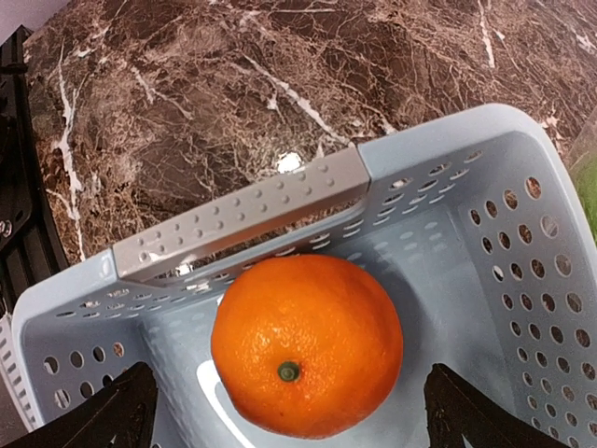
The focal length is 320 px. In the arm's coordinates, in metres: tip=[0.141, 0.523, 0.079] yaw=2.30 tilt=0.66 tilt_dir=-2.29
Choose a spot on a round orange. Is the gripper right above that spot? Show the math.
Round orange: at (307, 344)
Spot straight below the gripper: (291, 387)
Error right in the image ≈ 0.006 m
Error up in the image ≈ 0.015 m
Image right, in the arm's axes = (cos(yaw), sin(yaw)) = (cos(2.30), sin(2.30)) = (-0.666, 0.746)
Image up, in the arm's axes = (-sin(yaw), cos(yaw)) = (-0.746, -0.666)
Move = error right × image right + error up × image up = 0.006 × (-0.666, 0.746) + 0.015 × (-0.746, -0.666) = (-0.015, -0.006) m
Target = tip + move = (0.141, 0.523) + (-0.015, -0.006) = (0.126, 0.517) m
Distance to move = √((-0.015)² + (-0.006)²) = 0.016 m
Lined up (within 0.02 m)? 0.016 < 0.02, so yes
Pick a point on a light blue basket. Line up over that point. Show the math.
Light blue basket: at (243, 210)
Spot straight below the gripper: (291, 387)
Error right in the image ≈ -0.011 m
Error up in the image ≈ 0.053 m
Image right, in the arm's axes = (cos(yaw), sin(yaw)) = (cos(2.30), sin(2.30)) = (-0.666, 0.746)
Image up, in the arm's axes = (-sin(yaw), cos(yaw)) = (-0.746, -0.666)
Move = error right × image right + error up × image up = -0.011 × (-0.666, 0.746) + 0.053 × (-0.746, -0.666) = (-0.032, -0.044) m
Target = tip + move = (0.141, 0.523) + (-0.032, -0.044) = (0.109, 0.479) m
Distance to move = √((-0.032)² + (-0.044)²) = 0.054 m
Lined up before the move (within 0.02 m)? 0.054 ≥ 0.02, so no
